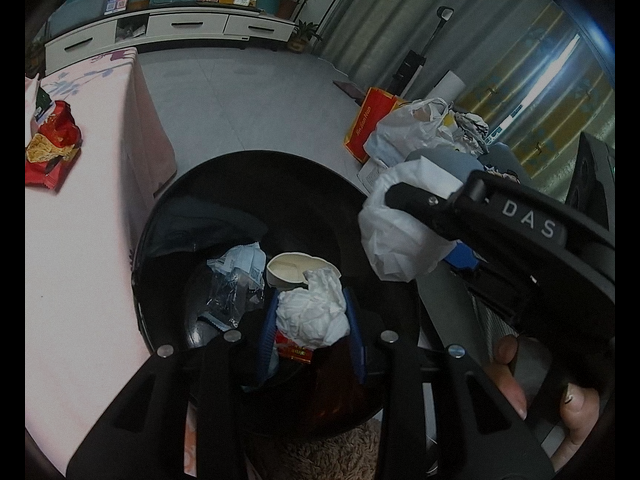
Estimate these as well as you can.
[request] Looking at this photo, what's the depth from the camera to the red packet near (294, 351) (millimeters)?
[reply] It's about 243 mm away.
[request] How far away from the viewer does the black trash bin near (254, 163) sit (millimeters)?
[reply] It's 181 mm away.
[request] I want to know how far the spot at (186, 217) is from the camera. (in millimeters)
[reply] It's 157 mm away.
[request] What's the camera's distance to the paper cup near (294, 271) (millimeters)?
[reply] 226 mm, roughly.
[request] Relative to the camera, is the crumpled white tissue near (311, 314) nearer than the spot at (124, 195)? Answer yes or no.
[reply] Yes.
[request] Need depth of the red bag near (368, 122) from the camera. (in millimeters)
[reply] Roughly 890 mm.
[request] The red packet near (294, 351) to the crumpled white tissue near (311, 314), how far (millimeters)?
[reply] Roughly 173 mm in a straight line.
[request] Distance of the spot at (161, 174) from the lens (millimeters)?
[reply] That's 504 mm.
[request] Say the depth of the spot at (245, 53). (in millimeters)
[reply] That's 1256 mm.
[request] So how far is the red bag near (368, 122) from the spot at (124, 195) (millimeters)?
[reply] They're about 983 mm apart.
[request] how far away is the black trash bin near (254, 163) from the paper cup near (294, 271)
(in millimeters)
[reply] The distance is about 112 mm.
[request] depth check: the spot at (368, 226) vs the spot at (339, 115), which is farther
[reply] It's the spot at (339, 115).
